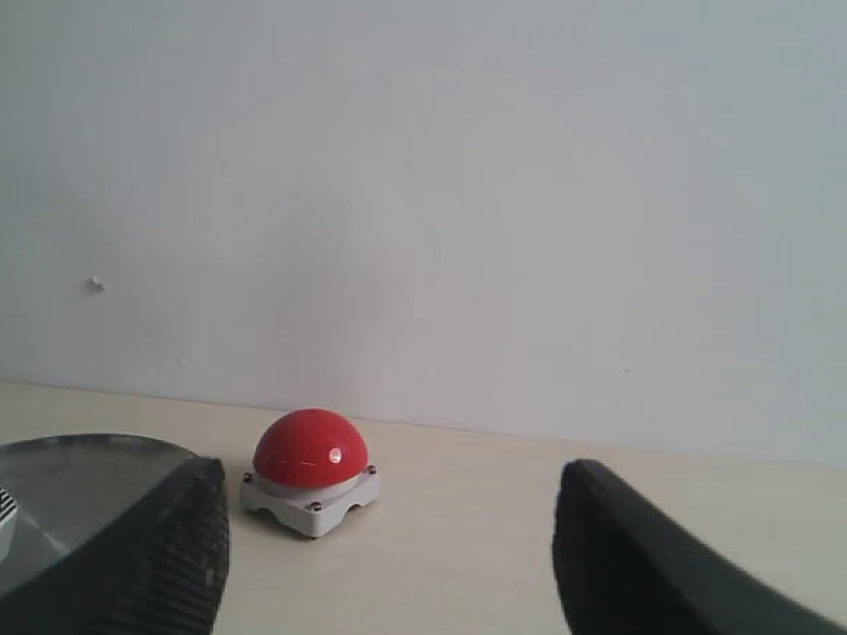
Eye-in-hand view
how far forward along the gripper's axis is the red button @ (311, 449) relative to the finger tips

14.1 in or so.

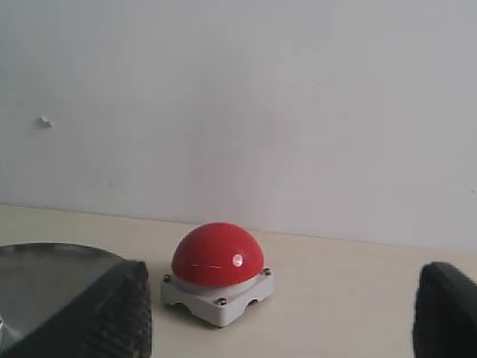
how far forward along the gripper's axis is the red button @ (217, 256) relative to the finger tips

14.0 in or so.

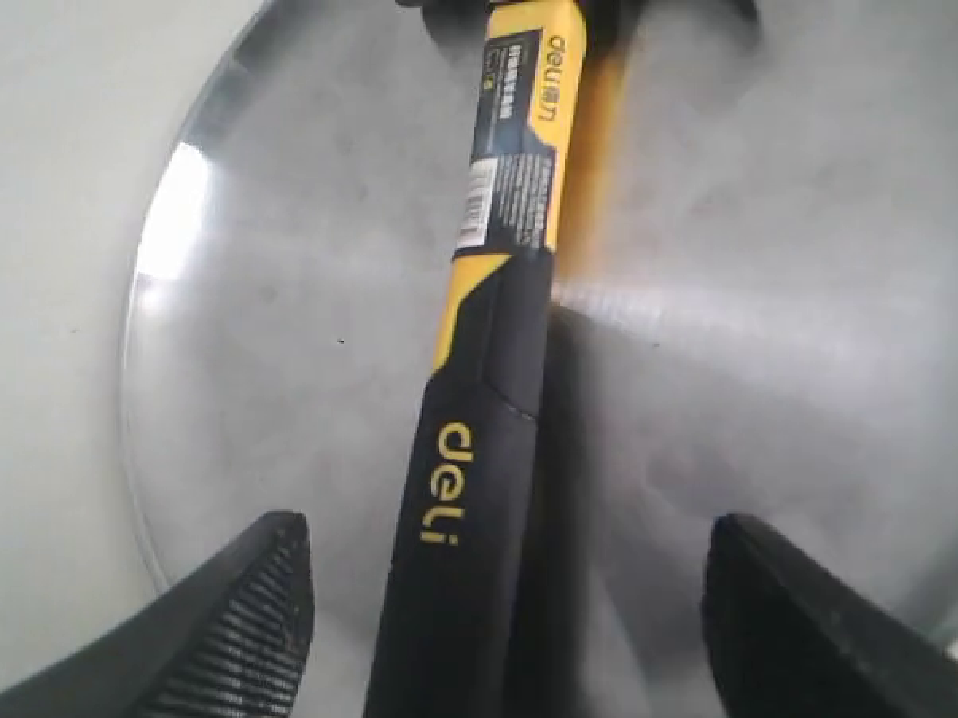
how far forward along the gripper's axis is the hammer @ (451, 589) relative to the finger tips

1.3 in or so.

